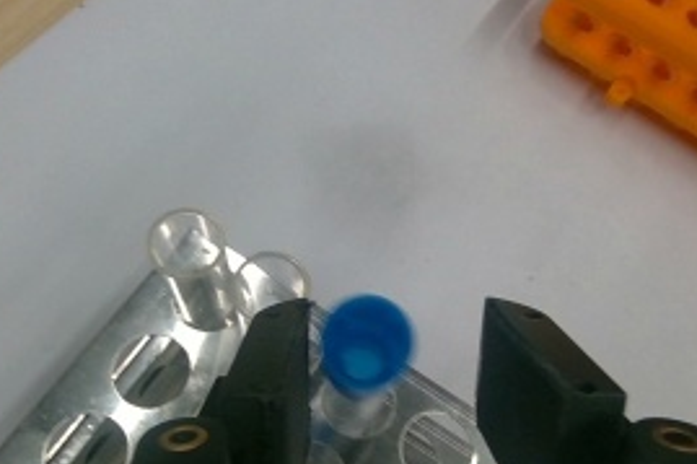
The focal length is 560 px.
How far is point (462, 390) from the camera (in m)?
0.22
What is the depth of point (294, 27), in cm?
27.6
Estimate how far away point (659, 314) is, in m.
0.25
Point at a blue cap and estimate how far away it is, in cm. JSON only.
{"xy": [366, 333], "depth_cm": 9.7}
